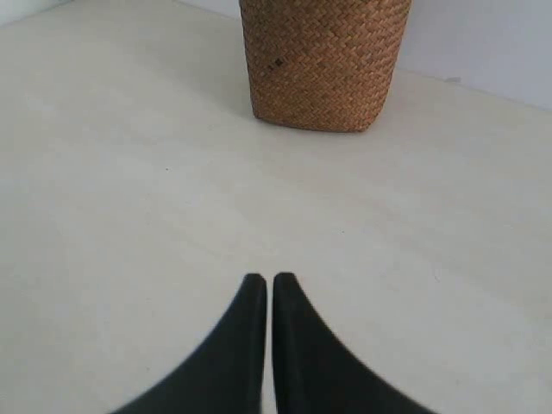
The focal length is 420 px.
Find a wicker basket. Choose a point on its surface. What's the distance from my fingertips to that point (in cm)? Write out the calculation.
Where the fingertips would meet: pixel (272, 301), depth: about 12.0 cm
Wicker basket: pixel (321, 55), depth: about 49.3 cm
Forward = object depth - fingertip depth = 49.3 - 12.0 = 37.3 cm
Right of the fingertips: about 5.5 cm
Down from the fingertips: about -18.6 cm
Total distance = sqrt(forward^2 + right^2 + down^2) = sqrt(37.3^2 + 5.5^2 + (-18.6)^2) = 42.0 cm
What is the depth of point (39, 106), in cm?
66.4
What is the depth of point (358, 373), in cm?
7.1
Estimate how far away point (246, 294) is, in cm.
10.1
